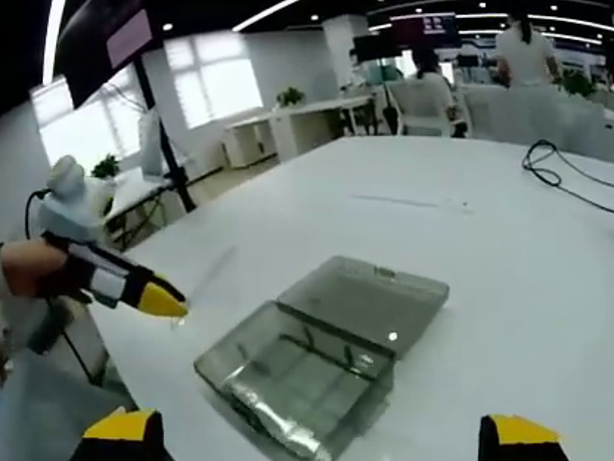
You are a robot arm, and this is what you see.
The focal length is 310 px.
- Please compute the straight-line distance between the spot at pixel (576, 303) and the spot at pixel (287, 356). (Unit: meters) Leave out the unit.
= 0.35
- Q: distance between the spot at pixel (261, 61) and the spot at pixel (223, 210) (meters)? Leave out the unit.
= 5.43
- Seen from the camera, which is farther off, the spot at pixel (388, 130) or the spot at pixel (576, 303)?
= spot at pixel (388, 130)
